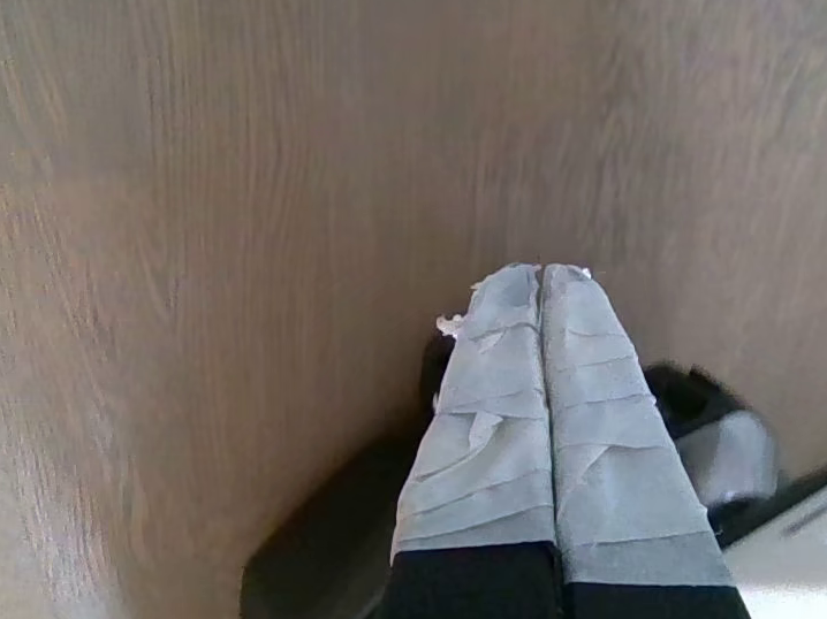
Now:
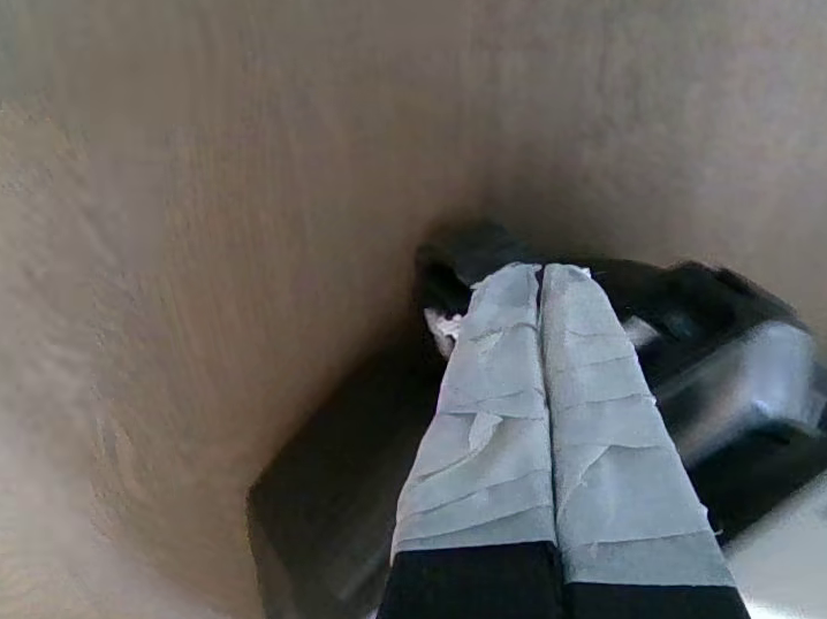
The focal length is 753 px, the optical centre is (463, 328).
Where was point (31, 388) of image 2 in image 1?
[73, 430]
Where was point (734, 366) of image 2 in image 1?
[709, 441]
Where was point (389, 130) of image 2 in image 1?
[414, 240]
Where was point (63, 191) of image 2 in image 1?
[141, 253]
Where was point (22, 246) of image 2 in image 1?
[96, 296]
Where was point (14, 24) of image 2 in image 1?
[134, 112]
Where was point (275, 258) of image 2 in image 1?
[304, 340]
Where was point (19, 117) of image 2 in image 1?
[120, 186]
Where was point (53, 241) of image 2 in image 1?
[123, 295]
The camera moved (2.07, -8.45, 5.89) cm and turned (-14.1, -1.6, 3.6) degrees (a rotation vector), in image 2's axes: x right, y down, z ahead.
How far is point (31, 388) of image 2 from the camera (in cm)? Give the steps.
Same point in image 1: (73, 430)
Lens distortion: small
Corrected for the turn = (73, 430) rotated by (14.1, 1.6, -3.6) degrees = (103, 267)
Disparity in y = 267 - 388 = -121 px
Pixels from centre = 267 - 328 = -61 px
Depth = (focal length · move down - pixels from centre · move ahead) / disparity = (753 · (-8.45) - (-61) · 5.89) / (-121) = (-6362.85 - (-359.29)) / (-121) = -6003.56 / (-121) = 49.6 cm
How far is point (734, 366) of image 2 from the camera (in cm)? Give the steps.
Same point in image 1: (709, 441)
Lens distortion: small
Corrected for the turn = (709, 441) rotated by (14.1, 1.6, -3.6) degrees = (732, 238)
Disparity in y = 238 - 366 = -128 px
Pixels from centre = 238 - 328 = -90 px
Depth = (focal length · move down - pixels from centre · move ahead) / disparity = (753 · (-8.45) - (-90) · 5.89) / (-128) = (-6362.85 - (-530.1)) / (-128) = -5832.75 / (-128) = 45.6 cm
